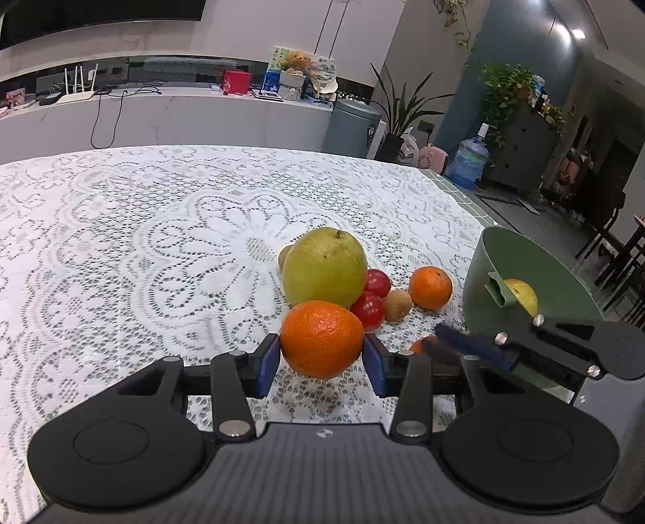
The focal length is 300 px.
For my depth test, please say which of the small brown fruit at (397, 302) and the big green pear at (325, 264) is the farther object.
The small brown fruit is further.
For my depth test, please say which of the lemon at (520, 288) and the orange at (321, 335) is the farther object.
The lemon is further.
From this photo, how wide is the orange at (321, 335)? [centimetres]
Best guess: 4.3 centimetres.
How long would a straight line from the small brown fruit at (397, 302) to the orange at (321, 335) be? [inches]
~4.9 inches
